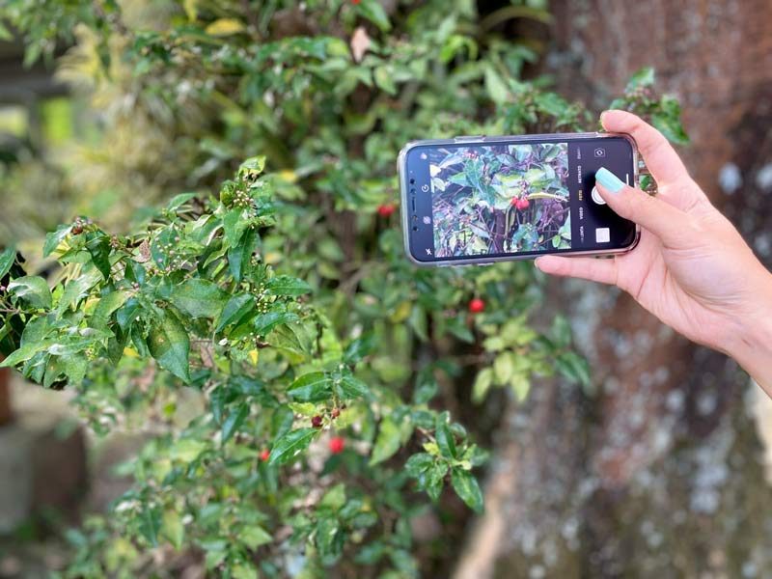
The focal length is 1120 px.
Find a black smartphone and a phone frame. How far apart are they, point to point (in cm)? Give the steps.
Black smartphone: pixel (513, 197), depth ≈ 73.6 cm
Phone frame: pixel (495, 142), depth ≈ 73.1 cm
Gap in the image plane ≈ 3.8 cm
Depth gap = 73.6 - 73.1 = 0.5 cm
Straight-line distance = sqrt(gap in the image plane^2 + depth gap^2) = sqrt(3.8^2 + 0.5^2) = 3.8 cm
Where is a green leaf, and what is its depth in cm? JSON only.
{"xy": [171, 345], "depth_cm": 63.1}
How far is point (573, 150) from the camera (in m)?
0.741
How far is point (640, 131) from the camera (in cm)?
73.8
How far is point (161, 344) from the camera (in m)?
0.632
